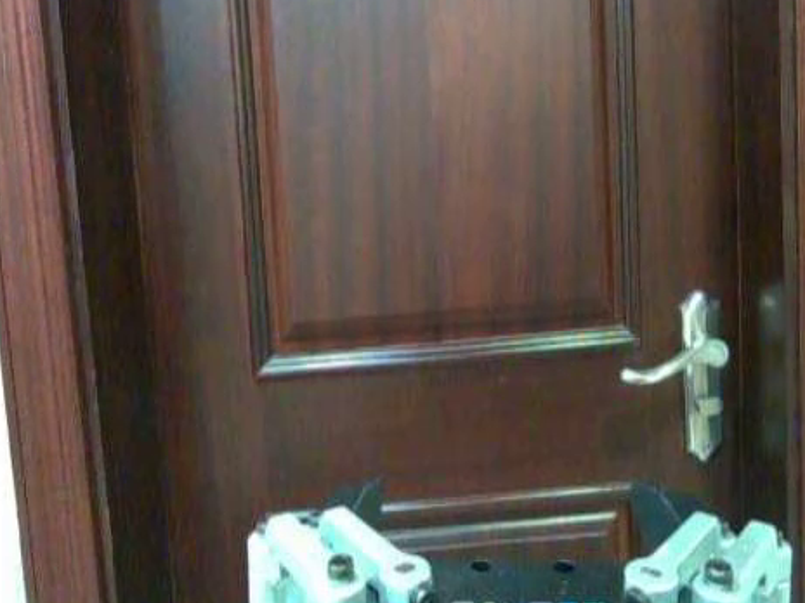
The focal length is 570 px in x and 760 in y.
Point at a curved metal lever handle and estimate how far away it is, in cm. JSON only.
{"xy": [710, 350], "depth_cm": 59.5}
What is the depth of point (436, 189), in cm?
63.5
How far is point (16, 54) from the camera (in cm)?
51.7
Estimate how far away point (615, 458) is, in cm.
64.9
